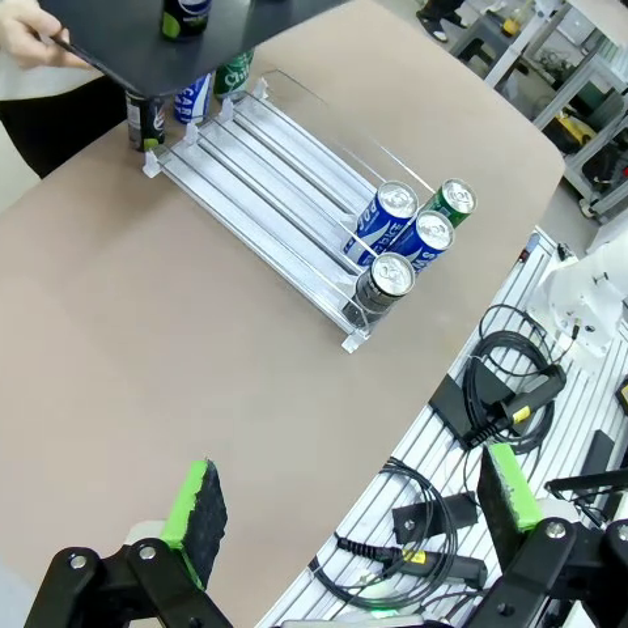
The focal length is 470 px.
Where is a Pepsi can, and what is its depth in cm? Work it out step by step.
Pixel: (428, 236)
Edges: (409, 226), (440, 254)
Size in the image = sqrt((440 - 409)**2 + (254 - 226)**2) = 42 px
True size ~ 4.9 cm
Depth = focal length * true size / size in the image = 470 * 4.9 / 42 = 54.8 cm
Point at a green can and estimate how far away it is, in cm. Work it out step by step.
Pixel: (454, 199)
Edges: (437, 192), (467, 217)
Size in the image = sqrt((467 - 437)**2 + (217 - 192)**2) = 39 px
True size ~ 4.9 cm
Depth = focal length * true size / size in the image = 470 * 4.9 / 39 = 59.1 cm
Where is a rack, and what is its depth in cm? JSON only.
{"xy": [288, 186], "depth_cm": 66.0}
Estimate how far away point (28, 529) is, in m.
0.432
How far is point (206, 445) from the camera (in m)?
0.524
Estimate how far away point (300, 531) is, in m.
0.520
